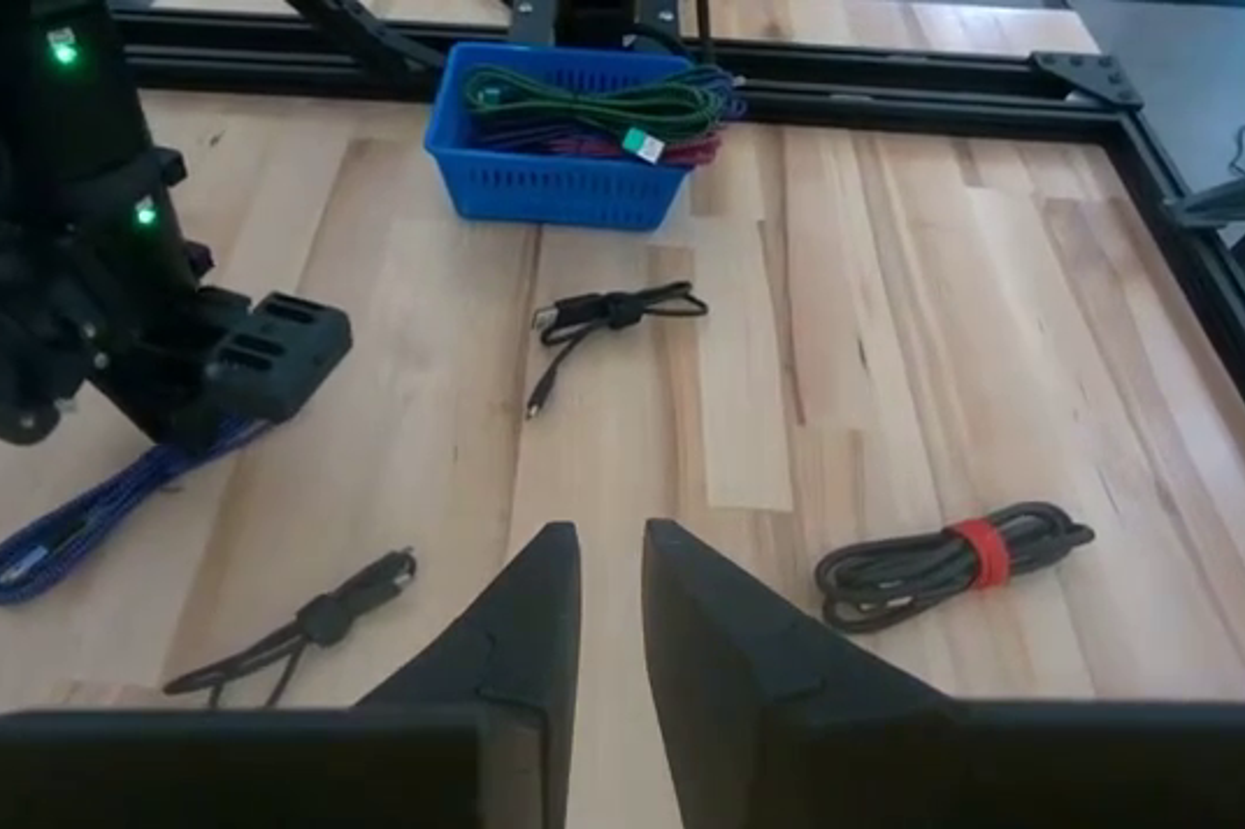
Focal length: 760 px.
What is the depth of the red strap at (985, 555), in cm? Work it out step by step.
Actual span: about 2.8 cm
Endpoints: (971, 522), (998, 583)
Apparent span = sqrt((998 - 971)^2 + (583 - 522)^2) = 67 px
Depth = focal length * actual span / apparent span = 760 * 2.8 / 67 = 31.8 cm
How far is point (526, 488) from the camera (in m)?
0.365
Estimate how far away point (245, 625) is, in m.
0.325
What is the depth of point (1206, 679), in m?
0.320
